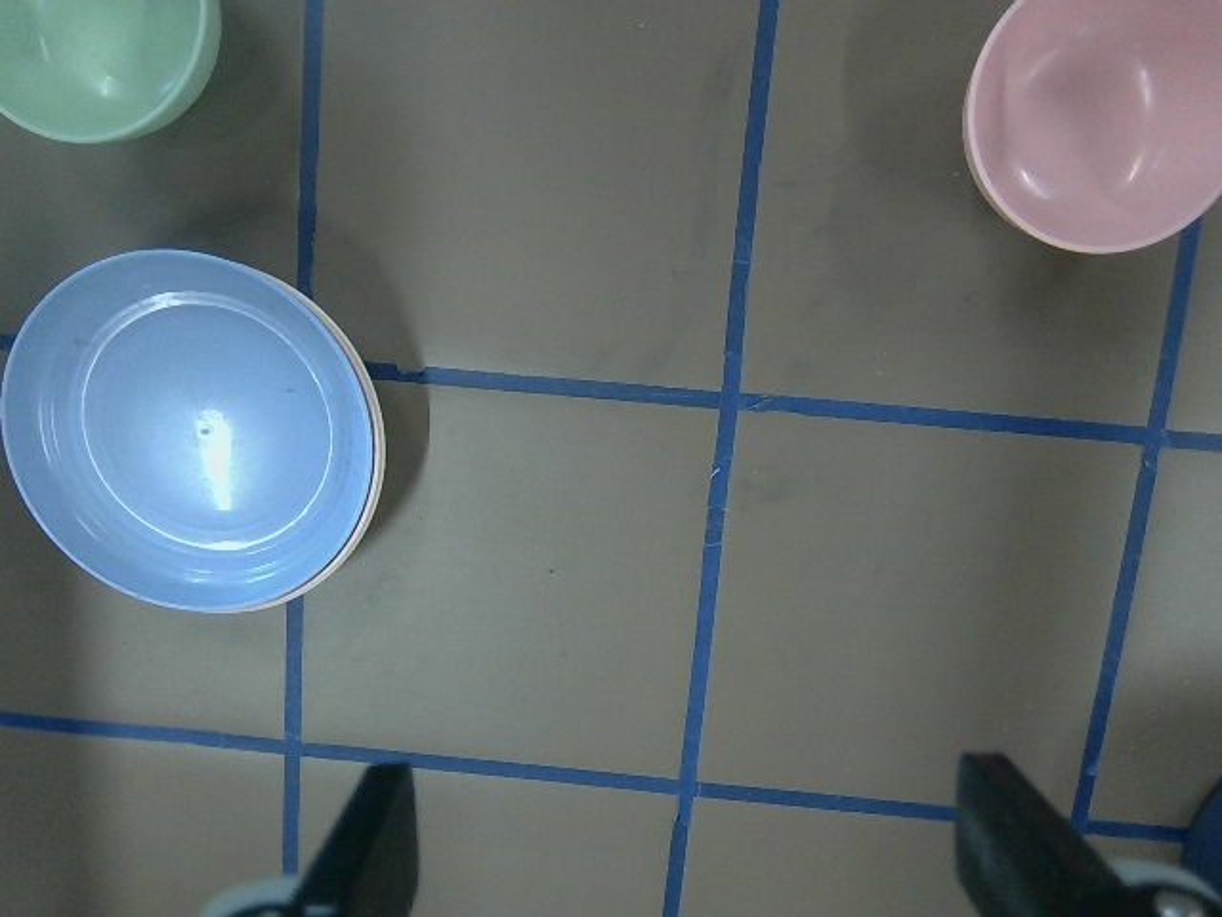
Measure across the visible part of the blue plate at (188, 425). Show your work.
Physical span ≈ 20.2 cm
Edges: (50, 293), (323, 566)
Apparent span = √((323 − 50)² + (566 − 293)²) = 386 px
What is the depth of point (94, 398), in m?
0.514
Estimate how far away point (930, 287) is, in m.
0.492
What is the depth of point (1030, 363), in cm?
49.5
